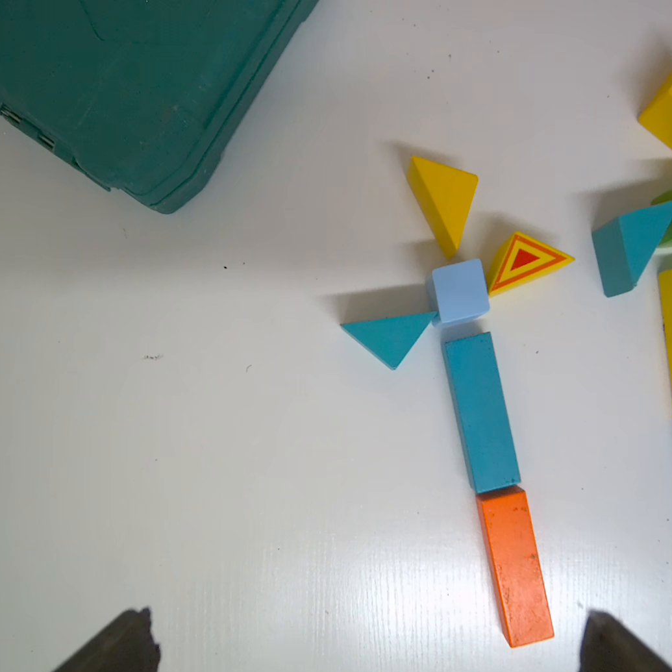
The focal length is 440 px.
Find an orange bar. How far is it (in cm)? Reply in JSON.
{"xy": [504, 507], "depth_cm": 27.0}
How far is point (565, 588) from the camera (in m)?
0.286
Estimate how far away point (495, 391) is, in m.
0.269
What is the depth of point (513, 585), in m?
0.271
